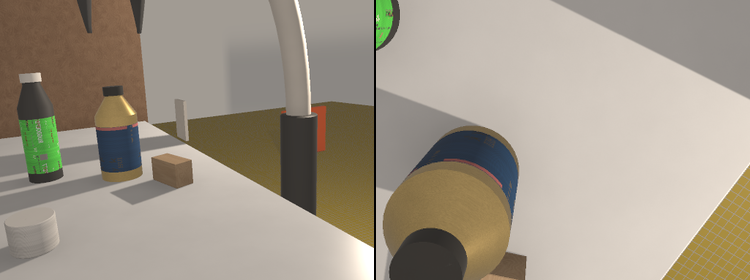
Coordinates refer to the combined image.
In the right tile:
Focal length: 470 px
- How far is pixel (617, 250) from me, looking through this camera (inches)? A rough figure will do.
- roughly 13 inches
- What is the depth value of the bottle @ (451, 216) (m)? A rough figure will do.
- roughly 0.20 metres
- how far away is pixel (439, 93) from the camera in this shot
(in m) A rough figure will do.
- roughly 0.31 metres
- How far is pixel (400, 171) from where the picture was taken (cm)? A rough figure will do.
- roughly 32 centimetres
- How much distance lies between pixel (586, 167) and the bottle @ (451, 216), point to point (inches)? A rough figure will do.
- roughly 5 inches
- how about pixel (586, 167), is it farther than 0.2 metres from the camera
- yes
